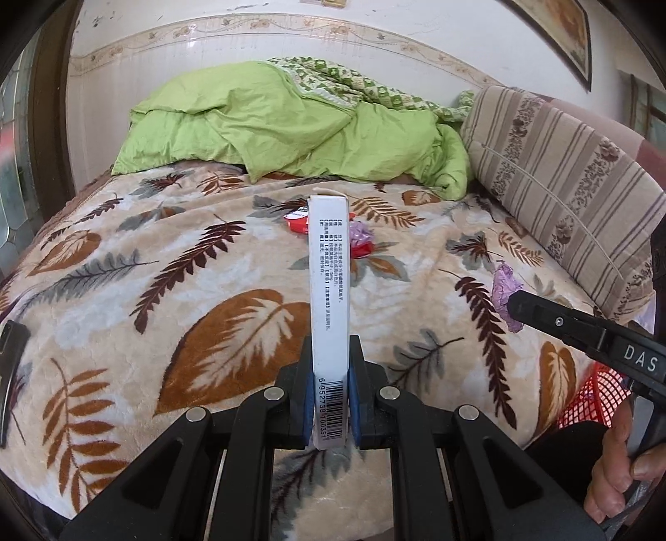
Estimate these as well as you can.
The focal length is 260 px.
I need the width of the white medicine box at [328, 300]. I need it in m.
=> The white medicine box at [328, 300]: about 0.014 metres.
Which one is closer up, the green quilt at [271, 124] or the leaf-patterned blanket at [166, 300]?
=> The leaf-patterned blanket.
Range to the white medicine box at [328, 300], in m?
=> I'd estimate 0.090 metres.
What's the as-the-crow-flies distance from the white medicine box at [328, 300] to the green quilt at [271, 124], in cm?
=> Straight line: 59.1 centimetres.
